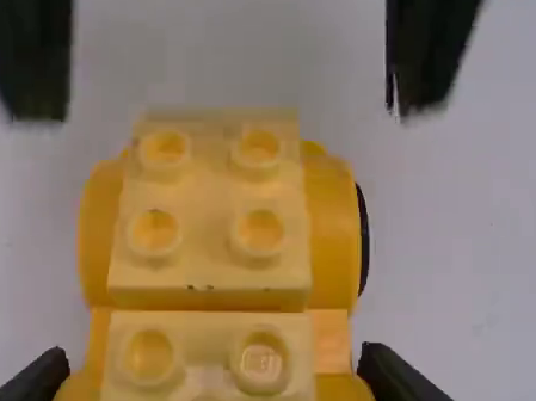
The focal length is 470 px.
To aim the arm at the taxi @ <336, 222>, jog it 2.2 cm to the right and 3.1 cm up.
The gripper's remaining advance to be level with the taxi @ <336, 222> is 0.6 cm.
